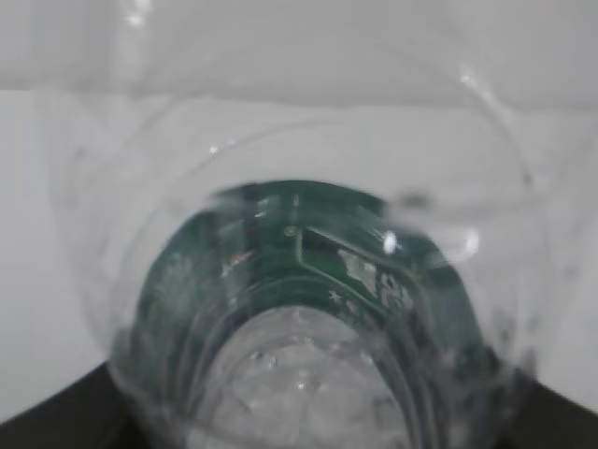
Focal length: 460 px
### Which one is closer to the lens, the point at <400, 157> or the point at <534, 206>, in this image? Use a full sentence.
Weighing the point at <400, 157> against the point at <534, 206> for camera distance, the nearer is the point at <534, 206>.

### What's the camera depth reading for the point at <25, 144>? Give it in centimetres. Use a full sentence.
The point at <25, 144> is at a depth of 29.2 centimeters.

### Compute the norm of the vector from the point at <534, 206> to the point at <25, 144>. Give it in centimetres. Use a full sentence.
The 3D distance between the point at <534, 206> and the point at <25, 144> comes to 31.0 centimeters.

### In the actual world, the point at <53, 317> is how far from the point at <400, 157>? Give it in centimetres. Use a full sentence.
Between the point at <53, 317> and the point at <400, 157>, the distance is 22.1 centimeters.

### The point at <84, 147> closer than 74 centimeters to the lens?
Yes.

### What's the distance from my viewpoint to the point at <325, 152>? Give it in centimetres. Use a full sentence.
The camera's distance to the point at <325, 152> comes out to 31.3 centimeters.

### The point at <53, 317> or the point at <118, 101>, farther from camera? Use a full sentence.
Depth comparison of the point at <53, 317> and the point at <118, 101>: the farther is the point at <118, 101>.

